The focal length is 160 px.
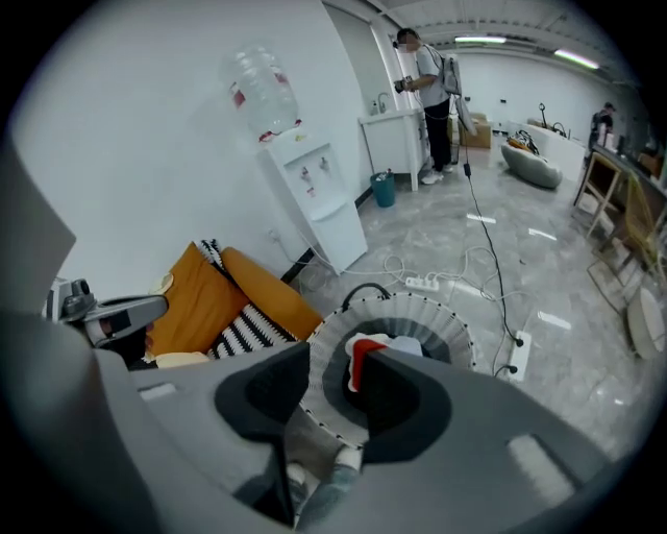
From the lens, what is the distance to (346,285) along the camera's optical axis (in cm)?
98.7

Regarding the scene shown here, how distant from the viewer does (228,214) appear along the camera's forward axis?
2.359ft

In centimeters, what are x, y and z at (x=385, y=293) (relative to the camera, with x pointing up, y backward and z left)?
(-6.6, -40.2, -13.0)

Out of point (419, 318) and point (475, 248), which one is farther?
point (475, 248)

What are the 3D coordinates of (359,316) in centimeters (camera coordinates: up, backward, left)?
(-14.7, -46.6, -7.1)

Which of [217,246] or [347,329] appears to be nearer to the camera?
[347,329]

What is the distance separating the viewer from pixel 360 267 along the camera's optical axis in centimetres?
104.3

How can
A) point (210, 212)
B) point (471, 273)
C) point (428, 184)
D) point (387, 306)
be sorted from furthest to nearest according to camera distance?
point (428, 184) > point (471, 273) > point (210, 212) > point (387, 306)

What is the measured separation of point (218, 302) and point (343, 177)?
795 mm

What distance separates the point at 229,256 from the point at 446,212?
5.060 ft

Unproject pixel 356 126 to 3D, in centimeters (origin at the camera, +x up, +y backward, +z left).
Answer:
(134.1, -118.5, -19.9)

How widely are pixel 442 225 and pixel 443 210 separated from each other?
0.23 metres

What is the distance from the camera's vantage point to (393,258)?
99.7cm

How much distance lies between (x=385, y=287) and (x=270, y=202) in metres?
0.85

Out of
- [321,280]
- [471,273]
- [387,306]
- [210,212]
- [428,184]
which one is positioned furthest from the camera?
[428,184]

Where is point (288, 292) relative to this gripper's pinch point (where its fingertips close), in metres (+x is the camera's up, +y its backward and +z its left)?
(-0.006, -0.266, 0.110)

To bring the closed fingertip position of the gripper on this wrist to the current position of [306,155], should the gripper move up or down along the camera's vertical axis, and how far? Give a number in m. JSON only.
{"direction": "up", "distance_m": 0.524}

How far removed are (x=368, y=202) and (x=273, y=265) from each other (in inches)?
45.36

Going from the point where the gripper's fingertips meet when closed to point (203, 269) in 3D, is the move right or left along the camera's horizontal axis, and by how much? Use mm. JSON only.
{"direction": "left", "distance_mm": 535}

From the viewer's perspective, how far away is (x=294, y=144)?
0.52 m

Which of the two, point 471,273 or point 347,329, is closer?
point 347,329

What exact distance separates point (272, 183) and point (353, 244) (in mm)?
631

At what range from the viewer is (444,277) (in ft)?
2.58

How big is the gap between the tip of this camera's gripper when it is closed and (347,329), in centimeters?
40.3

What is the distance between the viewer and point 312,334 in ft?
1.31

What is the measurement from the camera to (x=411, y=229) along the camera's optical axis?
1.11 m

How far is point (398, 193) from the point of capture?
4.977 feet
